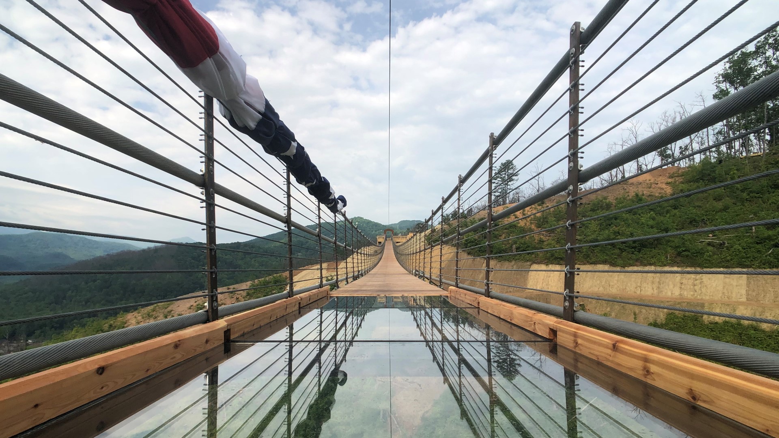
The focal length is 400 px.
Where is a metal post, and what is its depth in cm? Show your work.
Position in the image: (572, 175)
Endpoints: (569, 320), (574, 23)
Size in pixels = √((574 - 569)² + (320 - 23)²) = 297 px
True size ≈ 130.4 cm
Distance = focal length · true size / size in pixels = 400 · 130.4 / 297 = 175.6 cm
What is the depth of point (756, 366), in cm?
101.8
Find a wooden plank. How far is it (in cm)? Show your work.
Position in the image: (498, 322)
Endpoints: (449, 299), (545, 339)
Size in pixels = √((545 - 449)² + (339 - 299)²) = 104 px
True size ≈ 55.1 cm
Distance = focal length · true size / size in pixels = 400 · 55.1 / 104 = 211.9 cm
